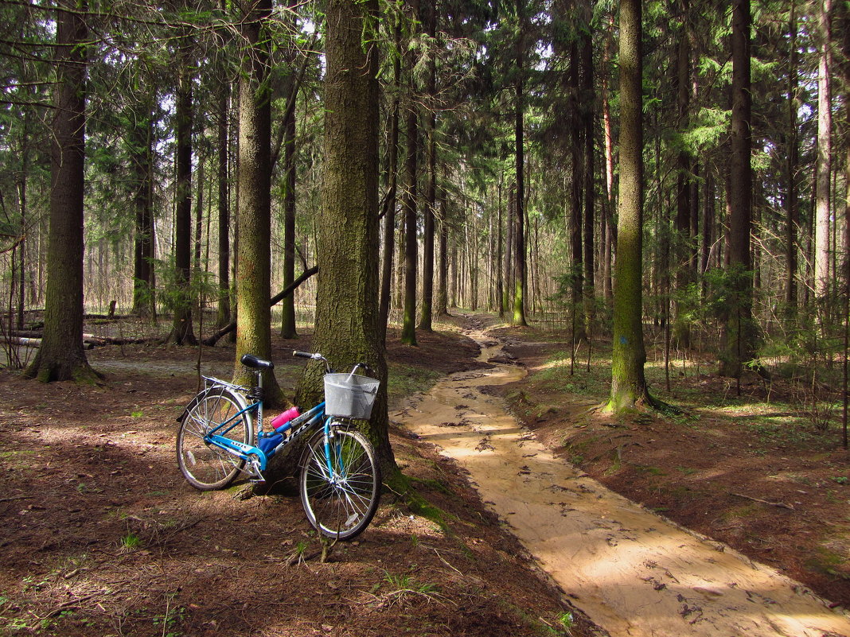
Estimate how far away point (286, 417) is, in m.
3.75
